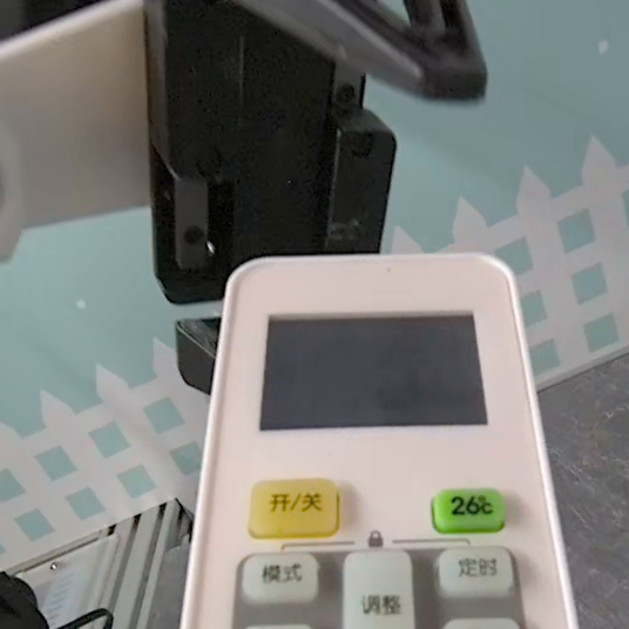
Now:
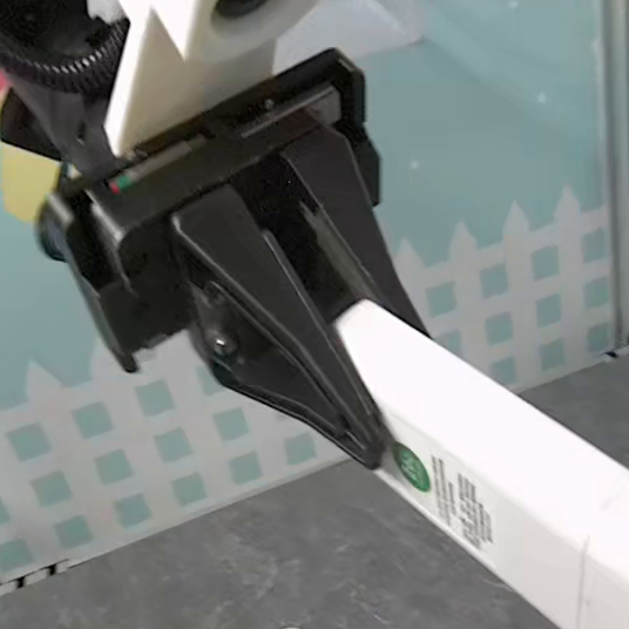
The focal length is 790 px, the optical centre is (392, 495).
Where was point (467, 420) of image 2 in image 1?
moved
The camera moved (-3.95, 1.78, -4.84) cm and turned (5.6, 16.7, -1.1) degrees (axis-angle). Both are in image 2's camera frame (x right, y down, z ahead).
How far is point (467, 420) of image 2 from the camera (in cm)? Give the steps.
Same point in image 1: it moved, so can't triangulate
Depth ~ 19.0 cm
